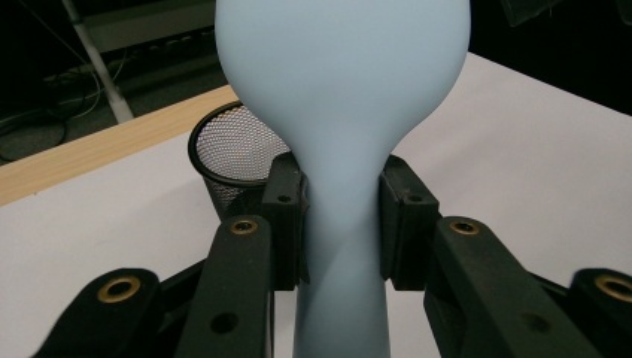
<question>Please tell me the depth of the brush at (343, 112) as seen from the camera. Answer in cm. Digits only.</question>
<answer>8.3</answer>
<question>Please tell me the depth of the surface at (51, 185) as seen from the camera. Answer in cm. Digits only.</question>
<answer>34.6</answer>
<question>Please tell me the depth of the surface at (9, 211) as seen from the camera. Answer in cm. Digits only.</question>
<answer>29.8</answer>
<question>Please tell me the depth of the surface at (292, 124) as seen from the camera. Answer in cm. Digits only.</question>
<answer>8.8</answer>
<question>Please tell me the depth of the surface at (175, 58) as seen from the camera. Answer in cm. Digits only.</question>
<answer>183.3</answer>
<question>Please tell me the depth of the surface at (526, 187) as seen from the camera. Answer in cm. Digits only.</question>
<answer>32.0</answer>
<question>Of the surface at (172, 51) and the surface at (415, 187), which one is farther from the camera?</question>
<answer>surface at (172, 51)</answer>
<question>Report the point-to-point distance between the brush at (343, 112) and the surface at (415, 187). Answer in cm. Digits only.</question>
<answer>2.7</answer>
